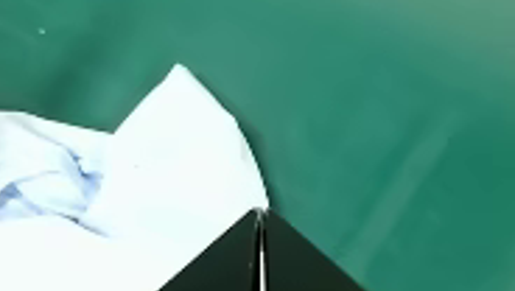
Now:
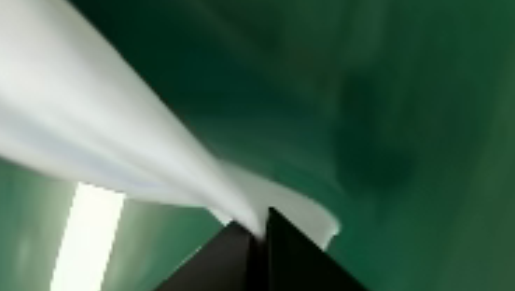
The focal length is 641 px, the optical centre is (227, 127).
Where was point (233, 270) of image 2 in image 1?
on the gripper
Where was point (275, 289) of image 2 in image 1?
on the gripper
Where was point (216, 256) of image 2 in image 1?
on the gripper
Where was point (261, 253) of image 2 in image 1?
on the gripper
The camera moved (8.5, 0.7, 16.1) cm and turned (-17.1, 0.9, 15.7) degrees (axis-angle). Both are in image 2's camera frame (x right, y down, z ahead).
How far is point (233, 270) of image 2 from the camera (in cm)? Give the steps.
Match in image 1: it moves with the camera, so can't triangulate
Depth ≈ 12.7 cm
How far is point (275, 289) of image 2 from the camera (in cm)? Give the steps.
Match in image 1: it moves with the camera, so can't triangulate
Depth ≈ 11.9 cm
